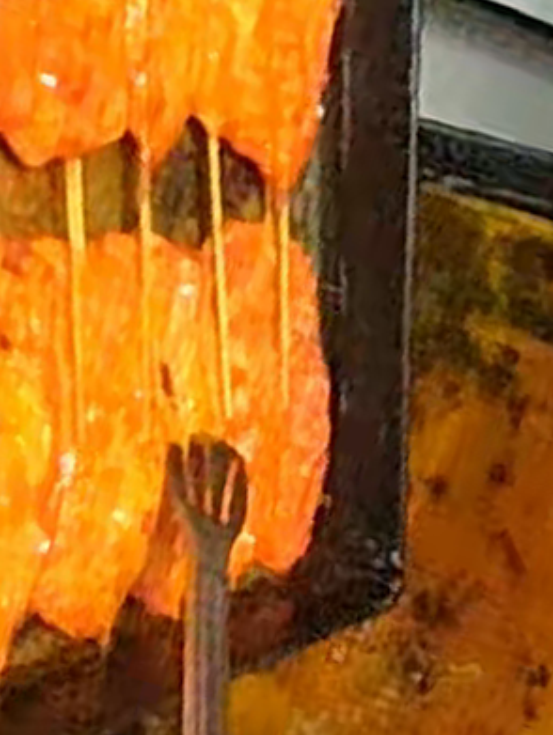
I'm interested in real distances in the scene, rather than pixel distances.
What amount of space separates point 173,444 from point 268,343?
0.277 ft

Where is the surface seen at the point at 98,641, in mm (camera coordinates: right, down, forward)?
(-73, 112, 574)

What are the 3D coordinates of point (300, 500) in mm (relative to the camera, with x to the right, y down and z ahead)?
(12, 66, 697)

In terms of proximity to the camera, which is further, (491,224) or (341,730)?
(491,224)

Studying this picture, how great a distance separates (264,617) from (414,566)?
0.118 meters

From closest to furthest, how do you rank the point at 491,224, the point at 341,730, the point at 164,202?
the point at 164,202 → the point at 341,730 → the point at 491,224

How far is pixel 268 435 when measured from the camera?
2.194 ft

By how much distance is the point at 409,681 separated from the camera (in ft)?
2.449

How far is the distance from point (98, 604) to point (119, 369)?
0.313ft

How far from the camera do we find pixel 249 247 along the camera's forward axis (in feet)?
2.143

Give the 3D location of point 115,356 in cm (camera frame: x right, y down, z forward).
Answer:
(-6.4, -0.4, 57.7)

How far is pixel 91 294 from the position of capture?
22.30 inches

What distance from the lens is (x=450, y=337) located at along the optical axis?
0.881 metres

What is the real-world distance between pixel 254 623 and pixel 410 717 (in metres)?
0.106

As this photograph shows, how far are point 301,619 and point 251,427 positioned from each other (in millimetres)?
113

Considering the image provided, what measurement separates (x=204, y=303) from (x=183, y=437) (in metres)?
0.060

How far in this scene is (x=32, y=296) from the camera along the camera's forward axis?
537 mm

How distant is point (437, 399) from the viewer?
0.855 meters

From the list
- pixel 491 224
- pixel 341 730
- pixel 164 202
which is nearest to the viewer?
pixel 164 202

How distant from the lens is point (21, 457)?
536 mm

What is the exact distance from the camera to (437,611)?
771 mm
